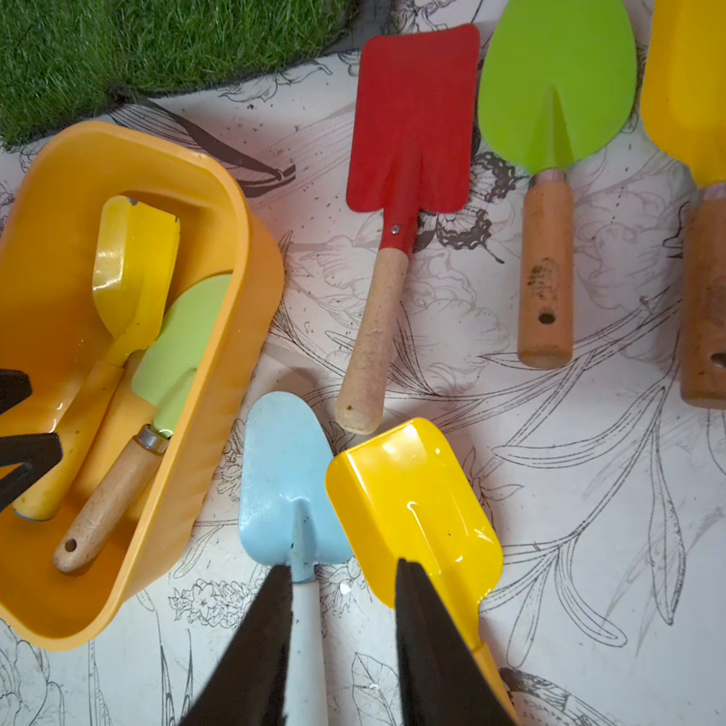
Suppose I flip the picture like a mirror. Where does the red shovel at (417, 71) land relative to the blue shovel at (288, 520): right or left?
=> Left.
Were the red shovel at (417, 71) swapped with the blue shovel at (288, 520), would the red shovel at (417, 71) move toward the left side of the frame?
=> Yes.
